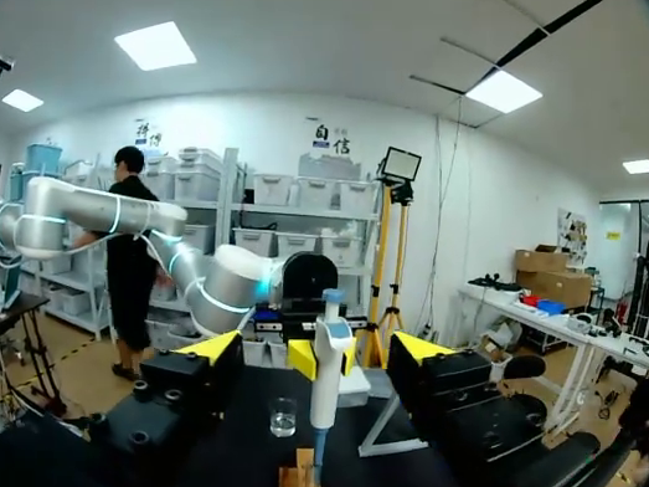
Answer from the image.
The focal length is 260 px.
(1) When you look at this photo, can you tell me which of the two, pixel (246, 277) or pixel (222, 199), is positioned farther away from the camera that took it?
Solution: Pixel (222, 199).
(2) Can you tell how far pixel (211, 107) is from the camera?
Solution: 7.5 feet.
(3) Estimate how far from the lens pixel (395, 114) is.
Solution: 8.2 feet.
